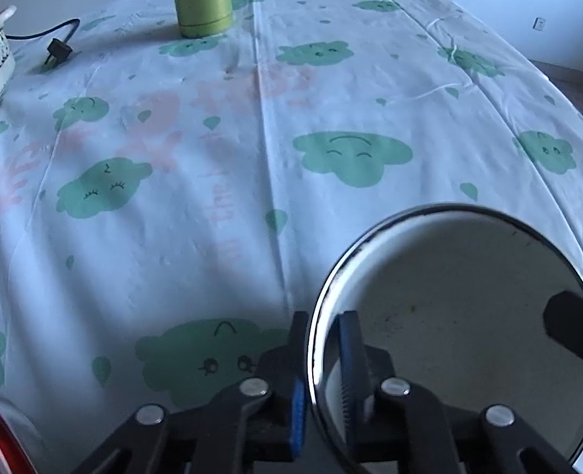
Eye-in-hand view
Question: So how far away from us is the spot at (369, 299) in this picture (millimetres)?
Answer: Depth: 121 mm.

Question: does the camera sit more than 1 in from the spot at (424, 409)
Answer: Yep

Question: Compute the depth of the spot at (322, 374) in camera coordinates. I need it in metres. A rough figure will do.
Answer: It's roughly 0.09 m from the lens.

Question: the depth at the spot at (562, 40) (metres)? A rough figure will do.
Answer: Around 1.49 m.

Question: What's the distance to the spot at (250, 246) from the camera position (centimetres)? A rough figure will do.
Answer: 16 cm or so.

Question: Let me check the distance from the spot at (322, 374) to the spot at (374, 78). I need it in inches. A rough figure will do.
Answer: approx 9 in

